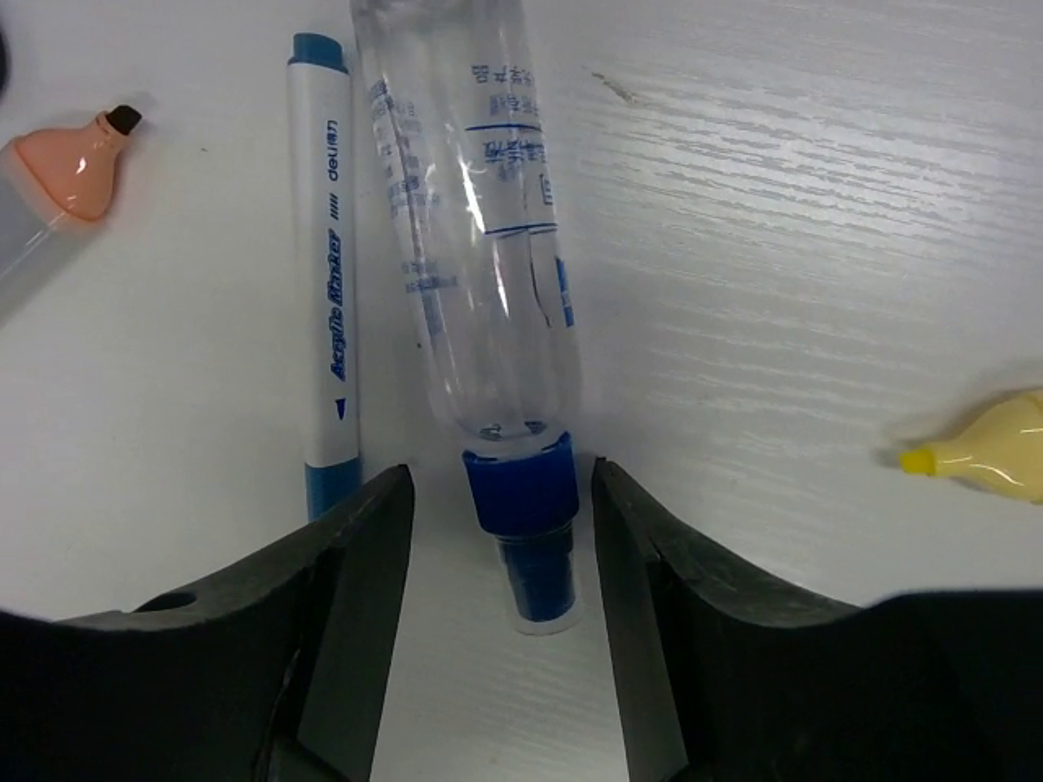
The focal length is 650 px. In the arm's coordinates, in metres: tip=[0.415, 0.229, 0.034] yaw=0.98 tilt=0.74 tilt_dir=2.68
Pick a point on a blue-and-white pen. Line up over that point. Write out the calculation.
Blue-and-white pen: at (316, 74)
Going straight down, the gripper lands at: (502, 478)
Offset right in the image ≈ -0.036 m
Offset up in the image ≈ 0.088 m
Image right, in the arm's axes = (cos(yaw), sin(yaw)) = (cos(0.98), sin(0.98)) = (0.557, 0.830)
Image up, in the arm's axes = (-sin(yaw), cos(yaw)) = (-0.830, 0.557)
Move = offset right × image right + offset up × image up = -0.036 × (0.557, 0.830) + 0.088 × (-0.830, 0.557) = (-0.093, 0.019) m
Target = tip + move = (0.415, 0.229) + (-0.093, 0.019) = (0.322, 0.248) m
Distance to move = √((-0.093)² + 0.019²) = 0.095 m
Already lined up (within 0.02 m)? 0.095 ≥ 0.02, so no
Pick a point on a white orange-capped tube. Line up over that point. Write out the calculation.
White orange-capped tube: at (56, 170)
Going straight down, the gripper lands at: (502, 478)
Offset right in the image ≈ -0.096 m
Offset up in the image ≈ 0.070 m
Image right, in the arm's axes = (cos(yaw), sin(yaw)) = (cos(0.98), sin(0.98)) = (0.557, 0.830)
Image up, in the arm's axes = (-sin(yaw), cos(yaw)) = (-0.830, 0.557)
Move = offset right × image right + offset up × image up = -0.096 × (0.557, 0.830) + 0.070 × (-0.830, 0.557) = (-0.112, -0.041) m
Target = tip + move = (0.415, 0.229) + (-0.112, -0.041) = (0.303, 0.188) m
Distance to move = √((-0.112)² + (-0.041)²) = 0.119 m
Already lined up (within 0.02 m)? 0.119 ≥ 0.02, so no
